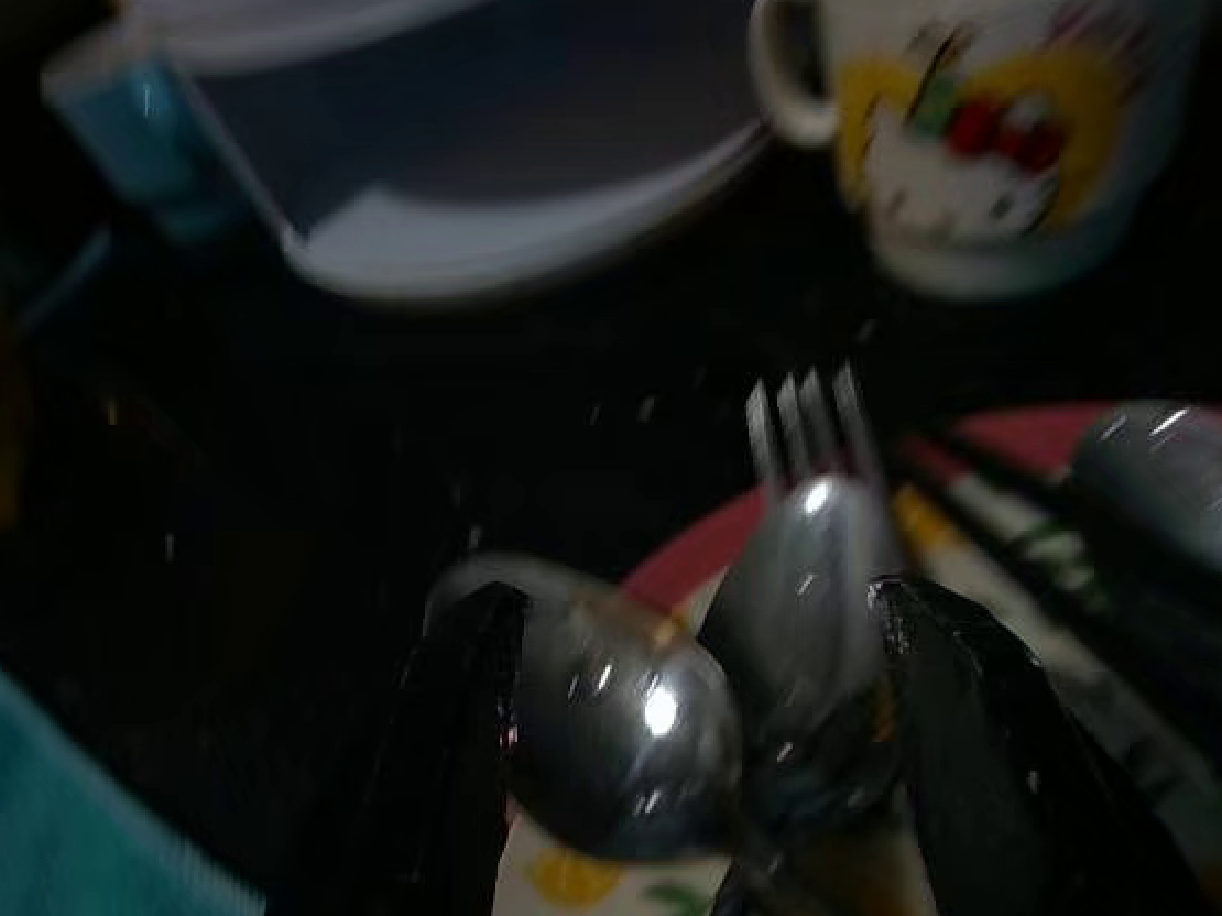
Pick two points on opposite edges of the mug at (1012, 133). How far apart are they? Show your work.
Real size ≈ 10.4 cm
Edge pixels: (778, 133), (1176, 133)
Apparent size = 1176 − 778 = 398 px
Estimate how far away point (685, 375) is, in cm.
25.9
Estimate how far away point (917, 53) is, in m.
0.191
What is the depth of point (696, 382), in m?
0.255
